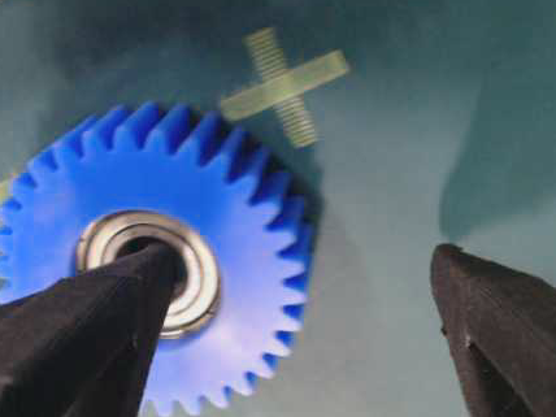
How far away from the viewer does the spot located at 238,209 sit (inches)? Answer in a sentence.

Along the camera's viewing axis, the spot located at 238,209 is 6.4 inches out.

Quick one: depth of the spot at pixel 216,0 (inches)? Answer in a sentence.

From the lens, the spot at pixel 216,0 is about 6.6 inches away.

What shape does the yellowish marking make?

A cross

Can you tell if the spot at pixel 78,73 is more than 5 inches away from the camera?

Yes.

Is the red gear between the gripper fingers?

The gear is blue, not red, and it's by the left finger.

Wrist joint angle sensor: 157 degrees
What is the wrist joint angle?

The wrist joint angle reads 157 degrees.

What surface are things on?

A flat, dark greenish-blue surface

